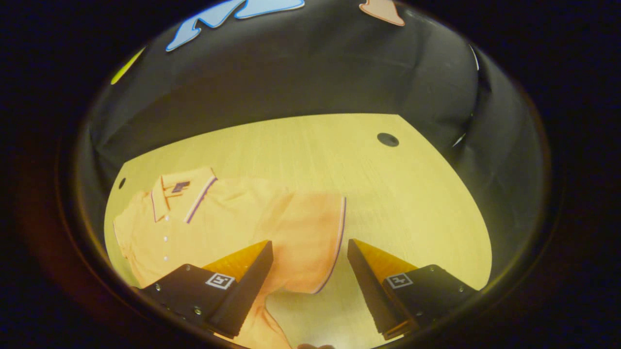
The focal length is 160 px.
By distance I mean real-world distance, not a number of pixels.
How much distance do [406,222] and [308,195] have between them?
151 mm

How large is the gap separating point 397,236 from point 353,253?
3.28 inches

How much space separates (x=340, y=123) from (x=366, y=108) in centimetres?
14.6

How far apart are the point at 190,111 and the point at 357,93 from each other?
1.655 feet

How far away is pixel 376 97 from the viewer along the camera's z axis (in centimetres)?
39.6

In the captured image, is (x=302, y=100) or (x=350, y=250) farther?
(x=302, y=100)

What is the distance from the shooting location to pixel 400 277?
62 millimetres

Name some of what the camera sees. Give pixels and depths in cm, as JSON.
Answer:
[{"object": "shirt", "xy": [227, 218], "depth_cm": 19.5}]

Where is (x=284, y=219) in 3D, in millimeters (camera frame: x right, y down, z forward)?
(-36, 62, 197)

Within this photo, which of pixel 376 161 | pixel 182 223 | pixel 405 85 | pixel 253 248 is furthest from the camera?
pixel 405 85

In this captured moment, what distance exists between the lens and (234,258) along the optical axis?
0.097 m

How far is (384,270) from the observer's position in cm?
8.1

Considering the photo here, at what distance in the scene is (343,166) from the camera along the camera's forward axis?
263 mm

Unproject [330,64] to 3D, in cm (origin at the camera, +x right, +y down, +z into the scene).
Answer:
(5.1, -34.6, 30.8)

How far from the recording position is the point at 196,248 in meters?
0.150

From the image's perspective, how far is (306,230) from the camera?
0.185m

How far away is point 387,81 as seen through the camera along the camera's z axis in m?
0.350

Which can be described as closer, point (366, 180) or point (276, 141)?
point (366, 180)
